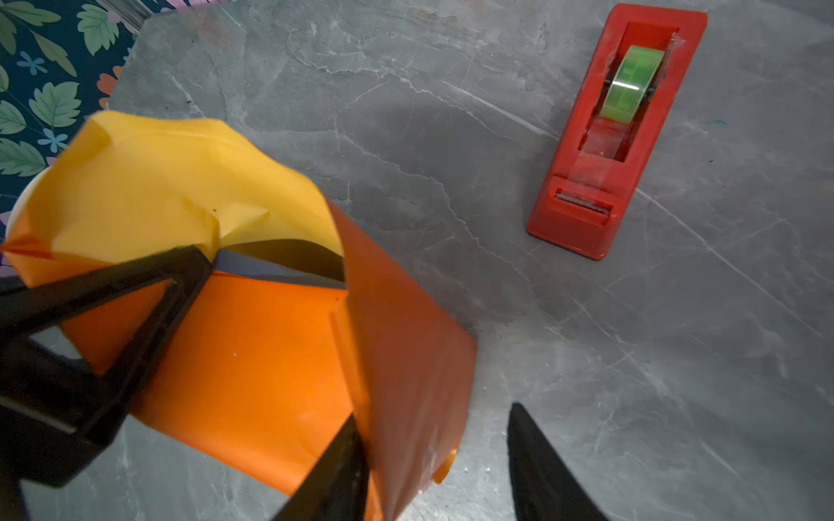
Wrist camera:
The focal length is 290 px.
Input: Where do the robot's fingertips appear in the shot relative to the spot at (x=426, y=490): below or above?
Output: In the shot, the robot's fingertips are above the spot at (x=426, y=490).
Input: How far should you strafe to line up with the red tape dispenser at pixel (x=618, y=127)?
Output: Just about 0.122 metres to the right.
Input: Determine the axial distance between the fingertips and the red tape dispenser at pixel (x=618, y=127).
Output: Close to 0.146 metres.
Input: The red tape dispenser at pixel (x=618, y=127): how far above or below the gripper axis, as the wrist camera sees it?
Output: Approximately 0.072 metres up.
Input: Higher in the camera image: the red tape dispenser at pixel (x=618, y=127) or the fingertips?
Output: In the camera image, the red tape dispenser at pixel (x=618, y=127) appears higher than the fingertips.
